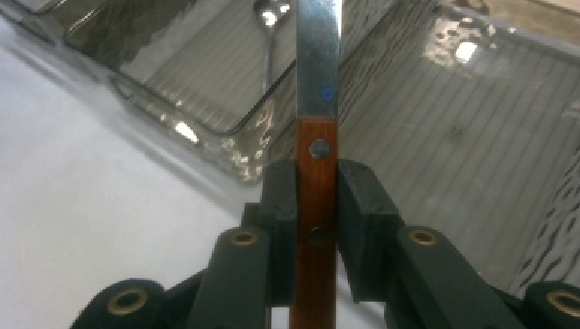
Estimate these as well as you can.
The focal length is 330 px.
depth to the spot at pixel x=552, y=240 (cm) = 18.9
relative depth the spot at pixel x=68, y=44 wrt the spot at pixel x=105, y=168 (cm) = -4.5
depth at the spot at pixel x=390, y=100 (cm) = 26.5
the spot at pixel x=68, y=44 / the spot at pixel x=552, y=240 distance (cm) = 32.7
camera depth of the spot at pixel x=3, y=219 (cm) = 24.6
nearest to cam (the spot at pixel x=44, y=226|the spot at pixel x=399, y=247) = spot at pixel x=399, y=247
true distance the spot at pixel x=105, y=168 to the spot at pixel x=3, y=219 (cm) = 8.2
